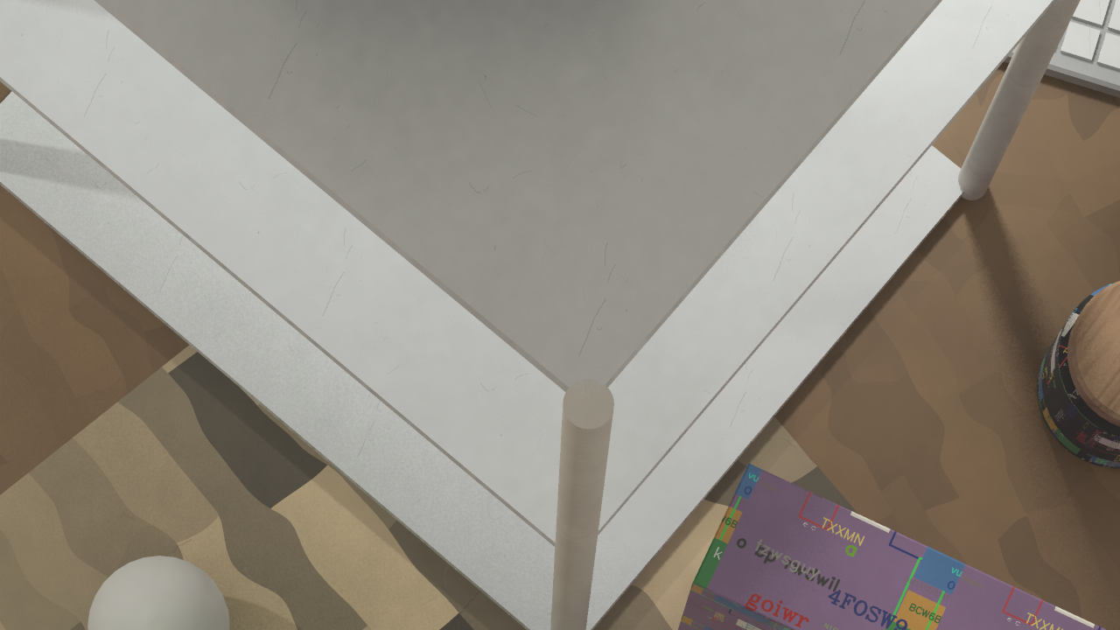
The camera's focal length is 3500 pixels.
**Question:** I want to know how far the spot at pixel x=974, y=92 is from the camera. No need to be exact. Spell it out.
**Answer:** five feet

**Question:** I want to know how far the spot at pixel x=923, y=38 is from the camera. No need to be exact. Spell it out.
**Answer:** five feet

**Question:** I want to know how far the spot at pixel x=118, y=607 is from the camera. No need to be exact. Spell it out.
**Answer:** five feet

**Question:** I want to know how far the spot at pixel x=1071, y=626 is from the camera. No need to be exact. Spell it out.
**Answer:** five feet

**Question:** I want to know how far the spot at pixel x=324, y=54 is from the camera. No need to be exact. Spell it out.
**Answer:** four feet

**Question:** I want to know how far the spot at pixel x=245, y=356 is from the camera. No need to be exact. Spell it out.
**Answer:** six feet

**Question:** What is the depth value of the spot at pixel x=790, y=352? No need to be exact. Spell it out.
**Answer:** six feet

